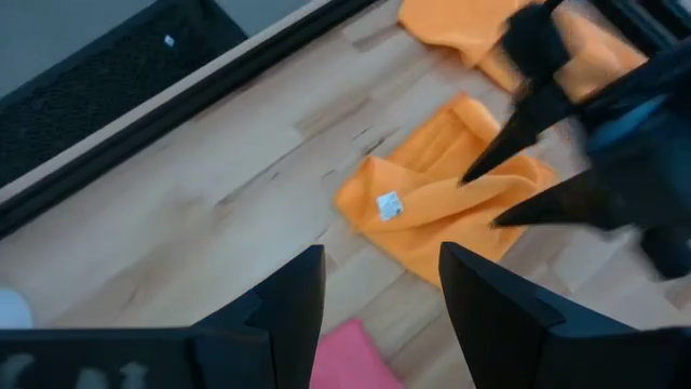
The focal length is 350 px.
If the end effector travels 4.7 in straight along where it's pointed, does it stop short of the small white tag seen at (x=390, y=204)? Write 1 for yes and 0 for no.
1
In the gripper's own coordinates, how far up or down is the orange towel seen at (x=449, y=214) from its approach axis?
The gripper should go 3.3 in down.
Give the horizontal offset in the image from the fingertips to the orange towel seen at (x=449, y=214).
3.6 in right, approximately.
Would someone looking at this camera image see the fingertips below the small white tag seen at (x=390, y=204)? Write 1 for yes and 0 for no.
1.
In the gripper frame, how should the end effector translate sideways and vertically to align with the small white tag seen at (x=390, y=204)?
Move 1.2 in right and 2.8 in down.
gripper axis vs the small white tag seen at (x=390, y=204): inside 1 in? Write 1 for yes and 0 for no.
0
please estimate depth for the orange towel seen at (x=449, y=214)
The depth is 14.1 in.
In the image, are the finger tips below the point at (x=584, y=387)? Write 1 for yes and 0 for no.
0.
